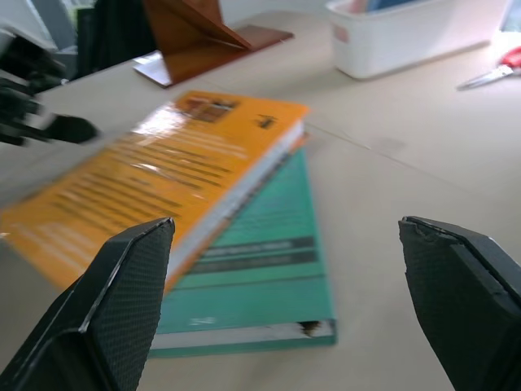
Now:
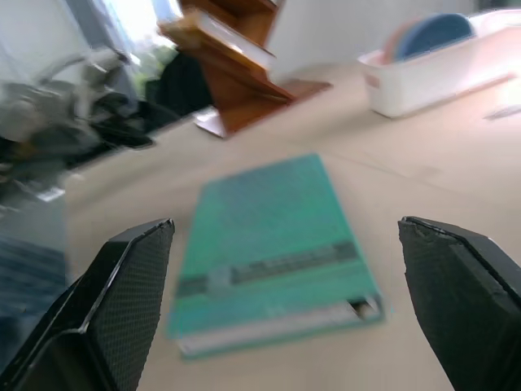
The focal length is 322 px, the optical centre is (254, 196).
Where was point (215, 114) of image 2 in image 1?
[158, 59]
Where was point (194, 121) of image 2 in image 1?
[133, 66]
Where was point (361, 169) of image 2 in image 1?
[321, 138]
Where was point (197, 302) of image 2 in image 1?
hidden
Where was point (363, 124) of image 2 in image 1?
[326, 84]
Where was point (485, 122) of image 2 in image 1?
[456, 93]
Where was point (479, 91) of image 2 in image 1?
[451, 57]
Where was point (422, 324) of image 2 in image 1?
on the gripper
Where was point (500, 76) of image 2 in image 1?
[473, 41]
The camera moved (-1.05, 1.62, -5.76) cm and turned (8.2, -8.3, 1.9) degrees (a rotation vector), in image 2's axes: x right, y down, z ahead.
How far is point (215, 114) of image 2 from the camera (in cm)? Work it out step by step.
Match in image 1: (158, 59)
Lens distortion: small
With the camera's turn undone = (158, 59) rotated by (-8.2, 8.3, -1.9) degrees = (207, 116)
Disparity in x = 207 − 215 = -8 px, too small to triangulate
Estimated depth ≈ 78.6 cm
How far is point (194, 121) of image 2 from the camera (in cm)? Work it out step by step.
Match in image 1: (133, 66)
Lens distortion: small
With the camera's turn undone = (133, 66) rotated by (-8.2, 8.3, -1.9) degrees = (185, 124)
Disparity in x = 185 − 194 = -9 px, too small to triangulate
Estimated depth ≈ 81.3 cm
